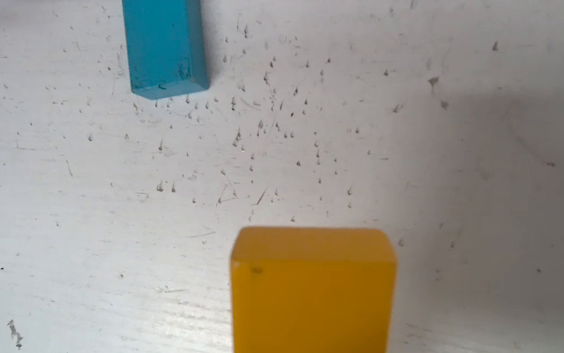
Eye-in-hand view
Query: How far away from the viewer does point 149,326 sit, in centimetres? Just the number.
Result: 18.3
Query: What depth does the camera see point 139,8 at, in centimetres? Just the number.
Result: 17.2
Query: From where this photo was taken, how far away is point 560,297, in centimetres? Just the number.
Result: 14.0
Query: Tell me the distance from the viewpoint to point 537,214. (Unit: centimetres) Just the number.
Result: 14.4
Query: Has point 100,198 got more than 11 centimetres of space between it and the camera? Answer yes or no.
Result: Yes.
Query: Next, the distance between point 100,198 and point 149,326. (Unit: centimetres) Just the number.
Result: 6.1
